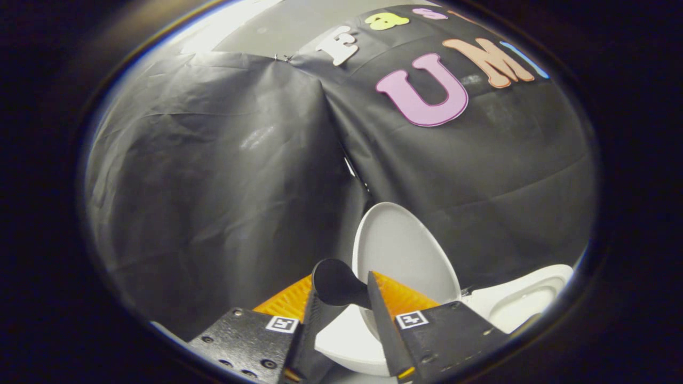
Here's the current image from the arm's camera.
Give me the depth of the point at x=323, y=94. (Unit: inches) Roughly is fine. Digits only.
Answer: 27
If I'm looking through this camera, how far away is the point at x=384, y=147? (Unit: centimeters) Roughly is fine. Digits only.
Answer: 63
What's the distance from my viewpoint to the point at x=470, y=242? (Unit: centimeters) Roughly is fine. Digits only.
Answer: 48
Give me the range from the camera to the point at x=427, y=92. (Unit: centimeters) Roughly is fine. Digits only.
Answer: 47
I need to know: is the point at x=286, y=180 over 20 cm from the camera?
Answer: yes
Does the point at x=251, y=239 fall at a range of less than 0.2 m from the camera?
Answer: no
